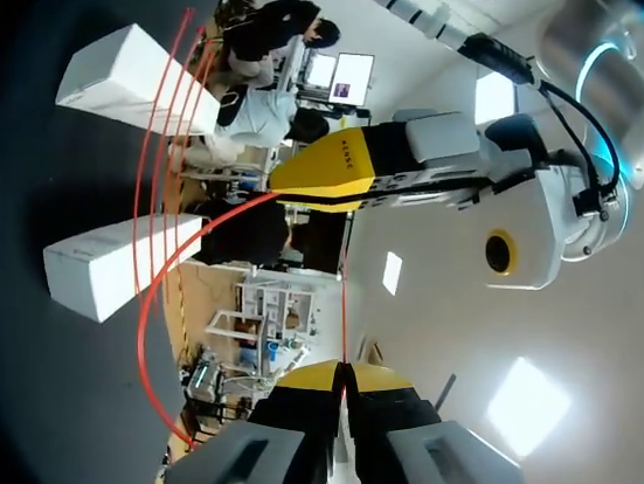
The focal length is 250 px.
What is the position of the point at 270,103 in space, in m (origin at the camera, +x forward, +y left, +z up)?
(1.146, 0.287, 0.735)

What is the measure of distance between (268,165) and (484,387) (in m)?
2.494

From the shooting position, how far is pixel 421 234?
3.106m

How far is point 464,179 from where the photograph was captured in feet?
0.377

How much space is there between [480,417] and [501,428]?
11.87 inches

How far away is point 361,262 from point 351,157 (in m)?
5.535

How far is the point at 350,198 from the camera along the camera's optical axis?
132 mm

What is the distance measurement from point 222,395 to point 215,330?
0.844 m

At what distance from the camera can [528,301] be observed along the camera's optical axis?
4.075 ft

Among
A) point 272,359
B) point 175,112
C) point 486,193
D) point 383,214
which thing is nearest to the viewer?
point 486,193

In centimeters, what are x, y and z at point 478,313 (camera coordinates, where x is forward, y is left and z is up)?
(176.6, -135.5, -61.8)

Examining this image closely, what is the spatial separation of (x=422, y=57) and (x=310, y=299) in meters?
4.686

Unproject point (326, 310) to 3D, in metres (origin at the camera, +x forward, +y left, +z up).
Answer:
(5.035, -0.086, -1.429)

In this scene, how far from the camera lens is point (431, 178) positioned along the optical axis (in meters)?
0.107

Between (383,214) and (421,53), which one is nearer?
(421,53)

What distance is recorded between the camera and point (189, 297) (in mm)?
2261

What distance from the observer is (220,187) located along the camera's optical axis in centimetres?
275.3

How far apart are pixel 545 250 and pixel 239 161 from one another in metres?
1.963

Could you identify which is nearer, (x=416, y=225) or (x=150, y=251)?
(x=150, y=251)

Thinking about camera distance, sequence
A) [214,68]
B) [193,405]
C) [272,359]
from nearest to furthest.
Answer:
[214,68], [193,405], [272,359]

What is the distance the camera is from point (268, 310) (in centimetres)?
469.0

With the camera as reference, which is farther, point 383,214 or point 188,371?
point 383,214

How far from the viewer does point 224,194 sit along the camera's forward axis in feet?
9.493
